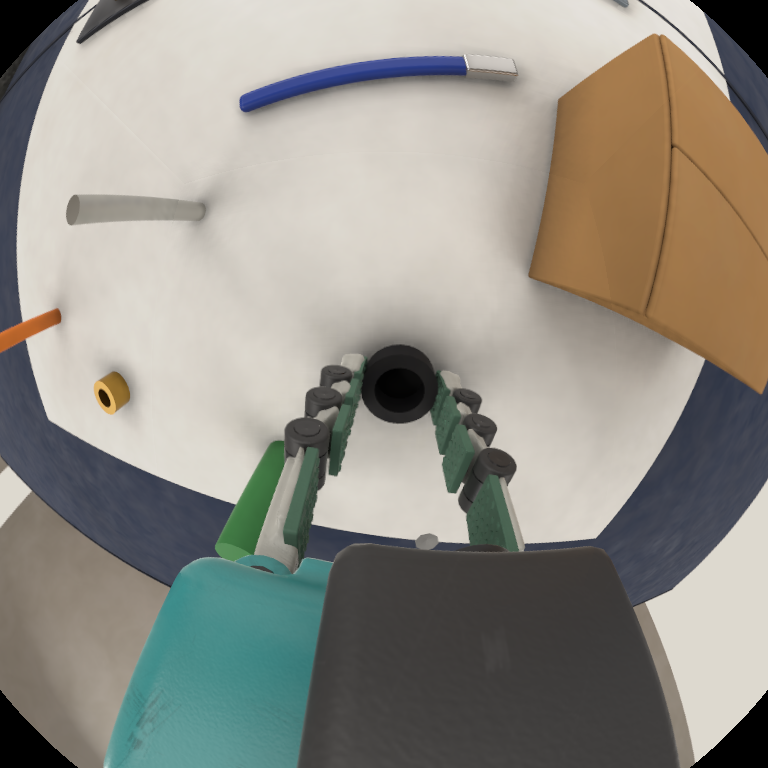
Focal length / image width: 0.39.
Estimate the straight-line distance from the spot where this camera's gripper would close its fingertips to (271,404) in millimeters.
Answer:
90

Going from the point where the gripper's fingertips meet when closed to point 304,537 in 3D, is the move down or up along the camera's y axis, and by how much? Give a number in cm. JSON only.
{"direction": "down", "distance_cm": 3.4}

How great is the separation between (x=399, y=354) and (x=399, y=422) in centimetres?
3.9

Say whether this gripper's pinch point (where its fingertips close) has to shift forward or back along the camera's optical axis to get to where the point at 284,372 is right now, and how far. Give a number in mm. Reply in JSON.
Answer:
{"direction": "forward", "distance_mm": 26}

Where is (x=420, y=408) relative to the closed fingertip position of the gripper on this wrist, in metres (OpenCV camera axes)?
(0.012, 0.006, 0.006)

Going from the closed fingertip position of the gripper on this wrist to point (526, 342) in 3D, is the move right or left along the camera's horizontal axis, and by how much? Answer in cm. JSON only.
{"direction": "right", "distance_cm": 7.7}

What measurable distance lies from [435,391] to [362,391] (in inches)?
1.48

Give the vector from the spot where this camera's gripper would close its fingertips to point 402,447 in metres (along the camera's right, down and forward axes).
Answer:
(0.005, 0.036, 0.046)

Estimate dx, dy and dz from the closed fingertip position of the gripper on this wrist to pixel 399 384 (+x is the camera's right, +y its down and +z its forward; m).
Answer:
(0.001, -0.006, 0.018)

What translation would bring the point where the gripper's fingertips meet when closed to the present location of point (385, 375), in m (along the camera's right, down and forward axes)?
(-0.007, -0.011, 0.016)

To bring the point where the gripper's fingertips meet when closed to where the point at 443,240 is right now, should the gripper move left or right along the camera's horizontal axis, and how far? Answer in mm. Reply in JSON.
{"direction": "right", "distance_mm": 23}

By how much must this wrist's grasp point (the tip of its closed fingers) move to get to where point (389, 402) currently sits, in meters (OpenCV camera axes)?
(-0.005, 0.004, 0.016)

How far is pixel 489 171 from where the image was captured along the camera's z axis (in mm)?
120

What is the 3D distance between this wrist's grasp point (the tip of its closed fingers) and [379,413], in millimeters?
16

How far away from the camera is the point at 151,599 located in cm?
114.9

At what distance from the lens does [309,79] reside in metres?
0.091

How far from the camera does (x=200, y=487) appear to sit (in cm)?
23.0

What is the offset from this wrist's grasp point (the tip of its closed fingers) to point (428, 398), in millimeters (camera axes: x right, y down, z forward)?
(16, 1, 3)

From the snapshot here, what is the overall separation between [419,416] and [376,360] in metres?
0.039

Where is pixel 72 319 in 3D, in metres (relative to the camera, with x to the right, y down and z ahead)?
(-0.289, -0.060, 0.159)
